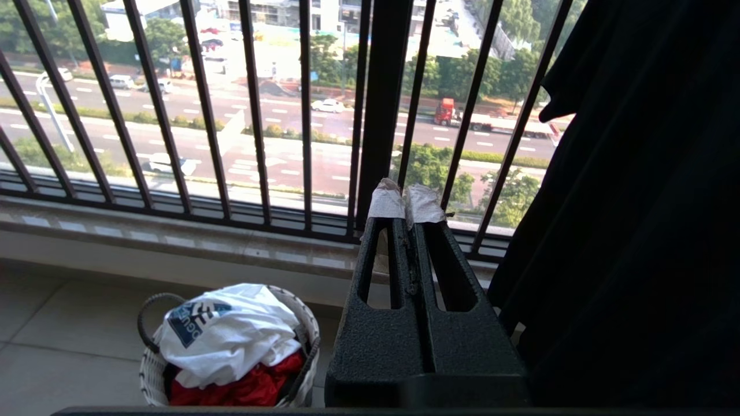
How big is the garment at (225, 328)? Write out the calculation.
Physical size: about 19.5 cm
Endpoints: (211, 292), (244, 374)
Size in the image = sqrt((244 - 211)^2 + (374 - 292)^2) = 88 px
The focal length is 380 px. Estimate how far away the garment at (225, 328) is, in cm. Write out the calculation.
Depth = focal length * physical size / size in the image = 380 * 19.5 / 88 = 84.2 cm
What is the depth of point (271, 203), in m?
1.172
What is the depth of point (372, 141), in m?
0.975
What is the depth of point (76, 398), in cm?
105.3
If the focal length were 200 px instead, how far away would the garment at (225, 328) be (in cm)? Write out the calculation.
Depth = focal length * physical size / size in the image = 200 * 19.5 / 88 = 44.3 cm
